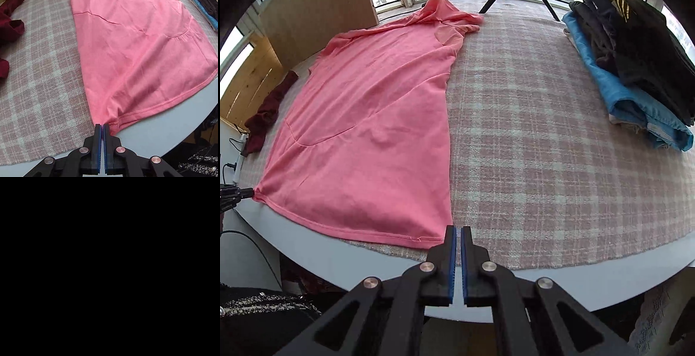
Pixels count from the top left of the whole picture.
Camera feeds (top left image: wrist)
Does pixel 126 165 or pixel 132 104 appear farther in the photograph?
pixel 132 104

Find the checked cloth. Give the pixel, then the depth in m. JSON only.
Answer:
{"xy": [34, 86], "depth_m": 0.153}

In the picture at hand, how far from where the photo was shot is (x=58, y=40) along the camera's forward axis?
0.584ft

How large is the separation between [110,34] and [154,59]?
0.090 m

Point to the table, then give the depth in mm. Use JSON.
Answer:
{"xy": [141, 143], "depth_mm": 159}

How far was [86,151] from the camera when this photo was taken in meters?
0.071

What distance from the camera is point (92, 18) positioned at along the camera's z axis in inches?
7.67

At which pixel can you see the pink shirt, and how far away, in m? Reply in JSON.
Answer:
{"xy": [134, 46], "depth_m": 0.191}

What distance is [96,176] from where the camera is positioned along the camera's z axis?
0.137 metres

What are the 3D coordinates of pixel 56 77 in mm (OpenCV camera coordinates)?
(-82, -18, 163)

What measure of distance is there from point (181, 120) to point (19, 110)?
11.37 inches

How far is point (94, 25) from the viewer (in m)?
0.191

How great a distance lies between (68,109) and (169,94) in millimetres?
168

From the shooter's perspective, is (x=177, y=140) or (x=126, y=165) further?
(x=177, y=140)

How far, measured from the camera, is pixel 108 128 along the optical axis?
0.109 m

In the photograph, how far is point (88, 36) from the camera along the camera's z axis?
18.5cm

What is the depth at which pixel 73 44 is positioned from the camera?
181 mm

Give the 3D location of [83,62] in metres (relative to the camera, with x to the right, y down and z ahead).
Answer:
(-0.040, -0.042, 0.172)

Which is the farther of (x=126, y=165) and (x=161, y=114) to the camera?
(x=161, y=114)

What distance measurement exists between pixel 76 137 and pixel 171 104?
0.166 meters
